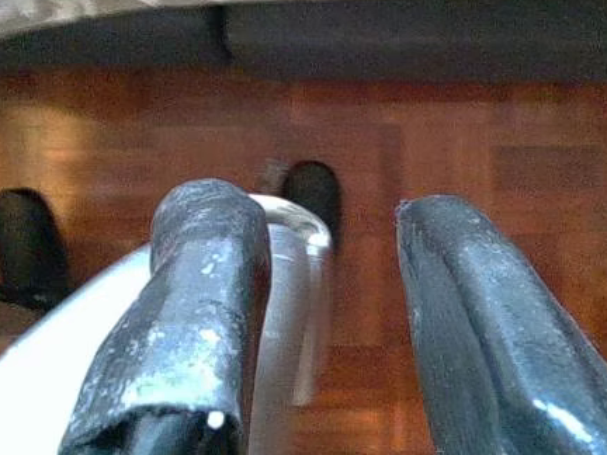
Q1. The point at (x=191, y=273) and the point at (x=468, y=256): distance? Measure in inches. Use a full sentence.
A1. In the real scene, the point at (x=191, y=273) and the point at (x=468, y=256) are separated by 1.3 in, point to point.

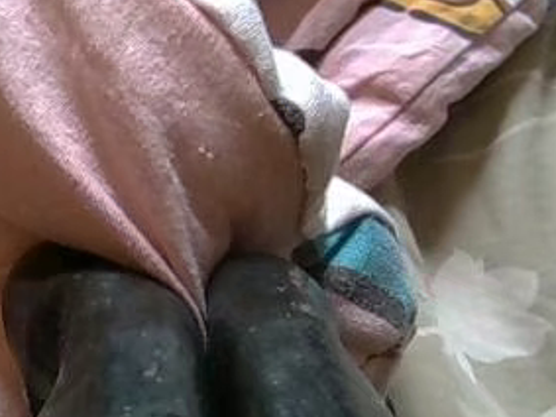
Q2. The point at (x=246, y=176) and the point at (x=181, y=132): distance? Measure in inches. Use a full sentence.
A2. In the real scene, the point at (x=246, y=176) and the point at (x=181, y=132) are separated by 0.4 in, point to point.

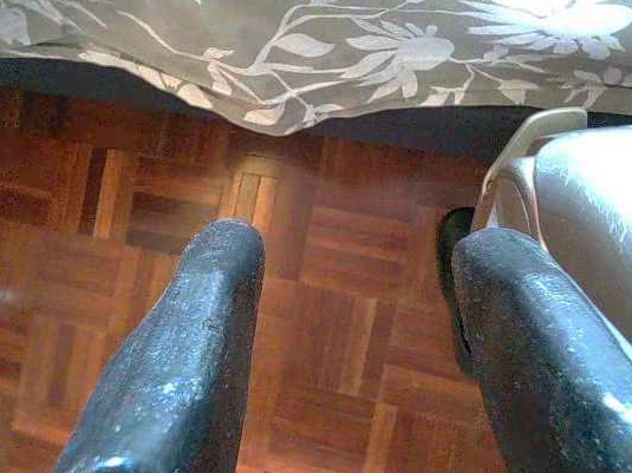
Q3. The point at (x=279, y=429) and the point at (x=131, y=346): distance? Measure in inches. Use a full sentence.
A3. In the real scene, the point at (x=279, y=429) and the point at (x=131, y=346) are separated by 25.6 in, point to point.

